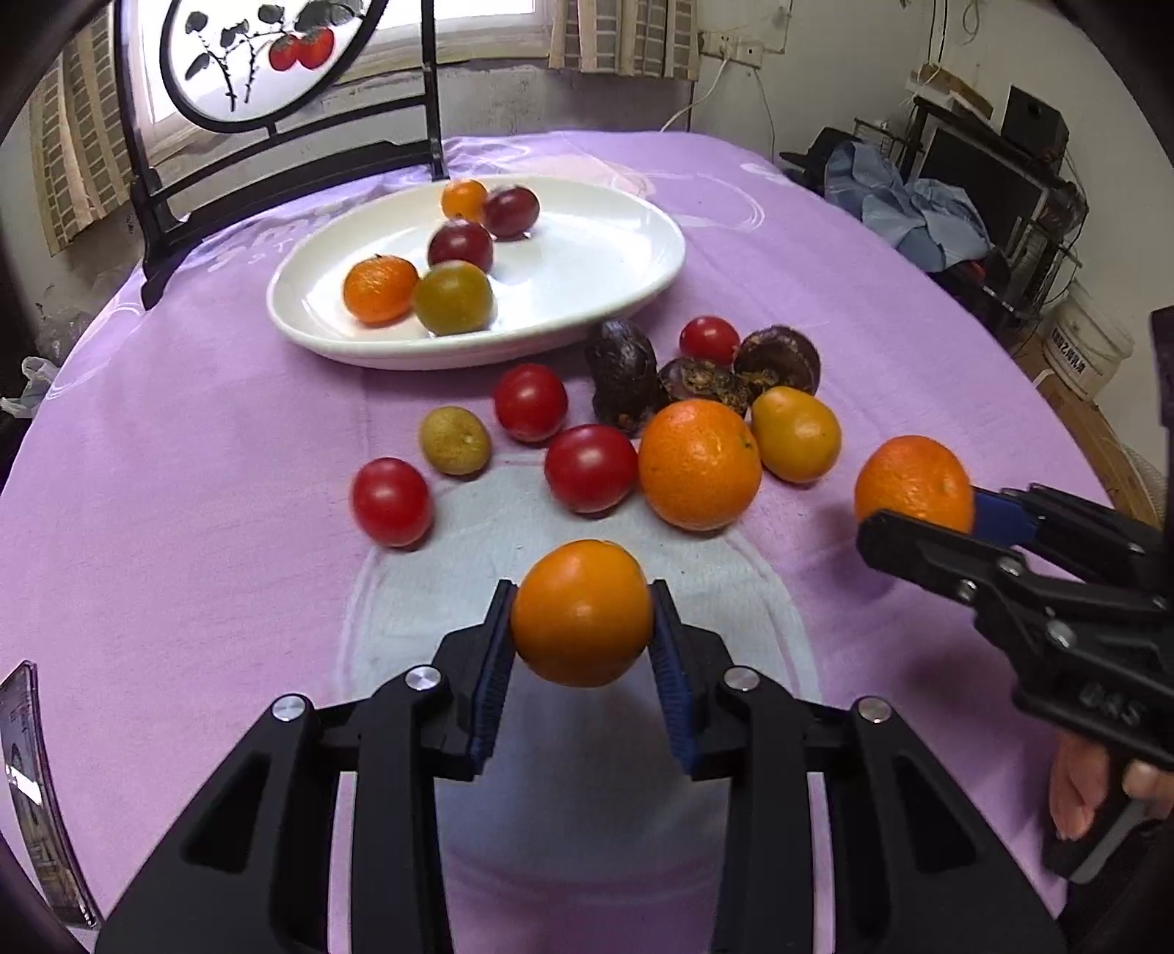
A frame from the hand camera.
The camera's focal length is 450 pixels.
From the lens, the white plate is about 277mm away.
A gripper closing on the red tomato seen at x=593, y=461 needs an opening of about 32mm.
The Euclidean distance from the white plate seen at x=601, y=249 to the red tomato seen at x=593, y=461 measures 197mm.
